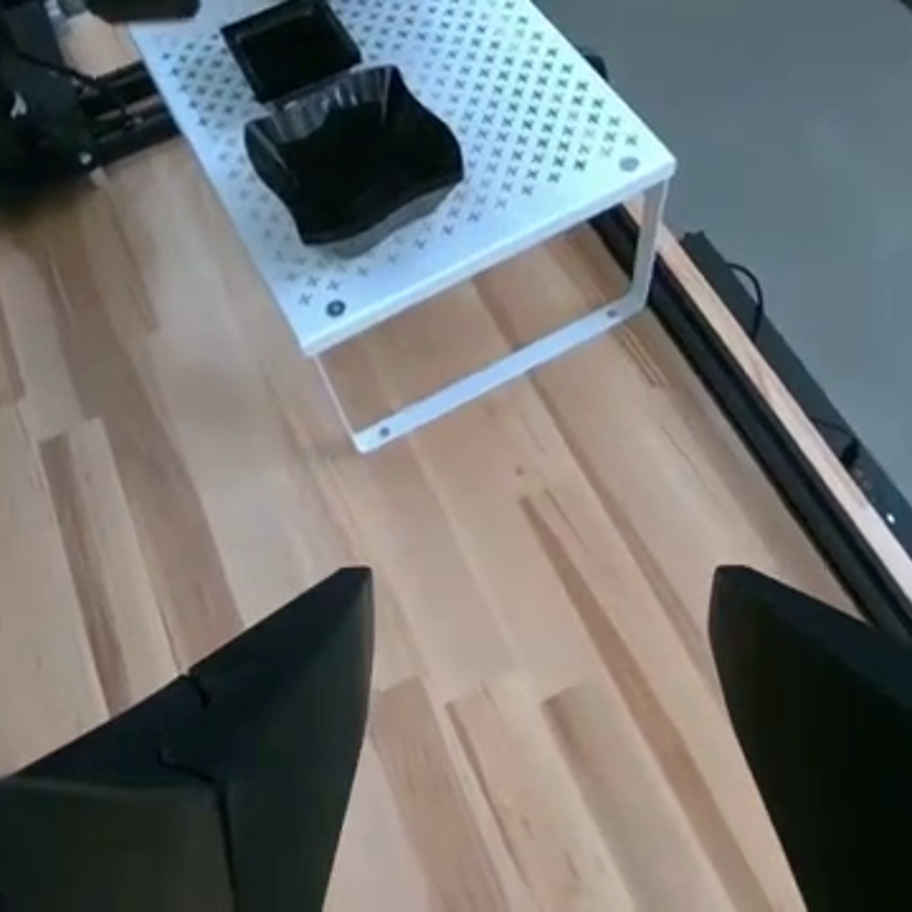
To aim at the wavy-edged plate at x=355, y=148, where should the TCP go, across and up or down in centimetres? Round it. Return JSON. Count right and up as positive.
Answer:
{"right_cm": -7, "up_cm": 6}
How far in front of the end effector tip, along its axis, is the wavy-edged plate at x=355, y=148 in centimetres? Round it. Return JSON.
Answer:
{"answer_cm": 36}
